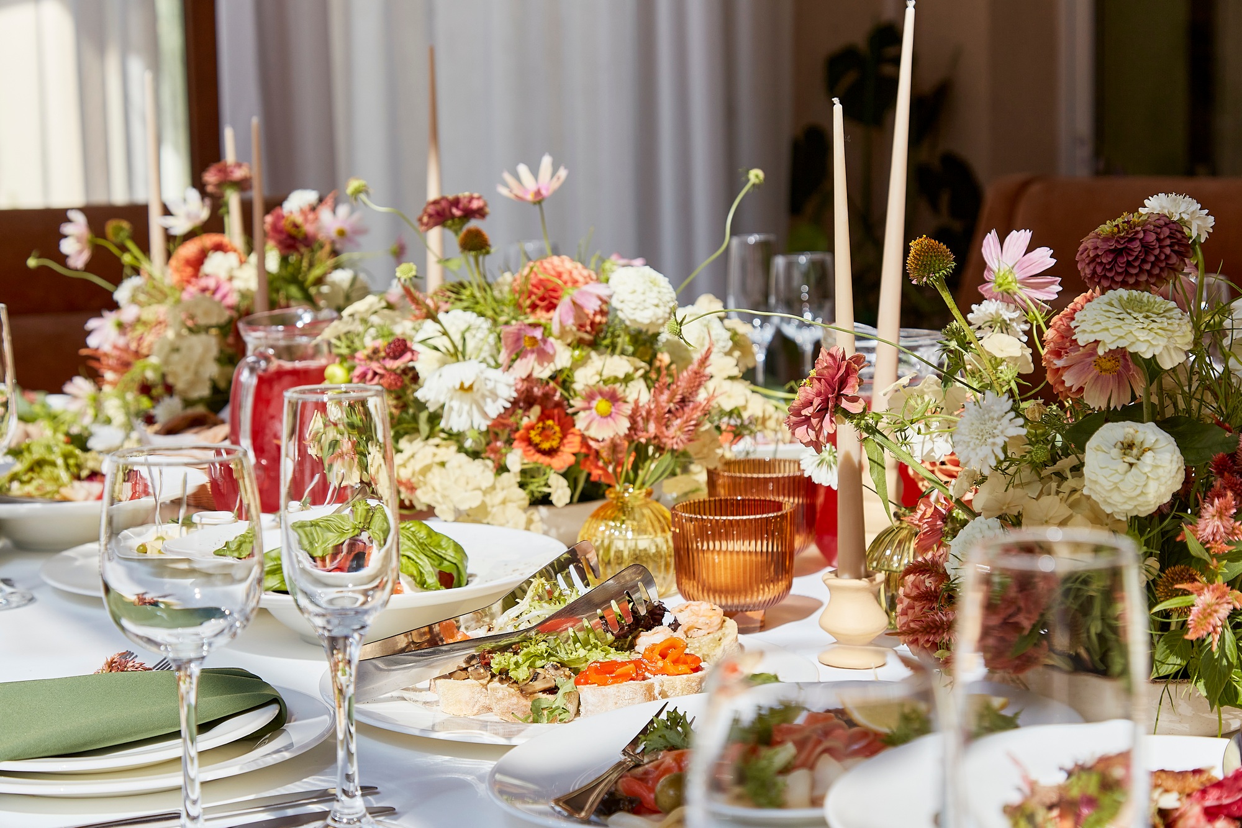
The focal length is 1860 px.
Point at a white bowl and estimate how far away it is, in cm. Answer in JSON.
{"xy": [433, 605], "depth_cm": 113.1}
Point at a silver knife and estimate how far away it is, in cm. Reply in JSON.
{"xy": [233, 807], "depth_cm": 92.4}
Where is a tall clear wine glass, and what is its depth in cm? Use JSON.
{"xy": [340, 542], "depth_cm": 88.2}
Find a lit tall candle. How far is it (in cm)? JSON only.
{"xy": [843, 337], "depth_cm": 114.9}
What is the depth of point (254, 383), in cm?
143.7
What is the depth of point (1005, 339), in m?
1.01
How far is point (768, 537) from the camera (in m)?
1.14
